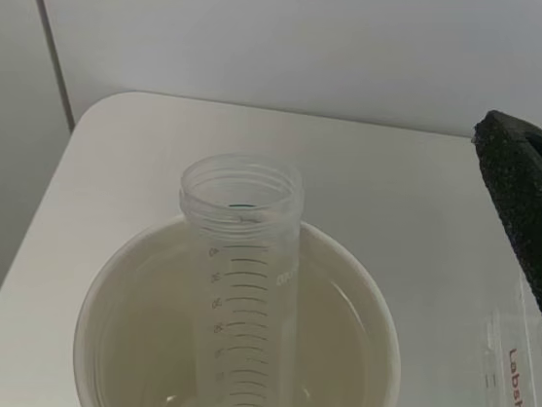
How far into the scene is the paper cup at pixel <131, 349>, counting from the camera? ~18.5cm
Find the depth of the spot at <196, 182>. ~31.1cm
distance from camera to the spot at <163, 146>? ~32.4cm
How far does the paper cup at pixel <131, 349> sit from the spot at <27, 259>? ~12.0cm
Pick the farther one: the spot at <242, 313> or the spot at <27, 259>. the spot at <27, 259>
